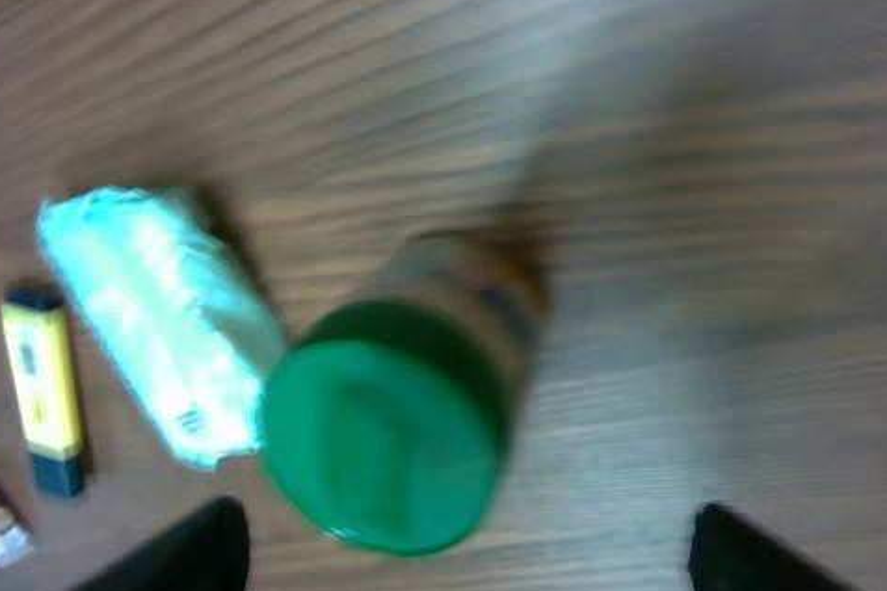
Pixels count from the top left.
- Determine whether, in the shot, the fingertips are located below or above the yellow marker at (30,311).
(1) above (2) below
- (2) below
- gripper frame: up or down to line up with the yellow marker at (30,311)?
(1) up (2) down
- (2) down
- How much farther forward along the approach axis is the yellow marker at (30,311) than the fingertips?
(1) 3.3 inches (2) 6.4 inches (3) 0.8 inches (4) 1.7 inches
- (2) 6.4 inches
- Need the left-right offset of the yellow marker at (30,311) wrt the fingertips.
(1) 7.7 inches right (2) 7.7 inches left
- (2) 7.7 inches left
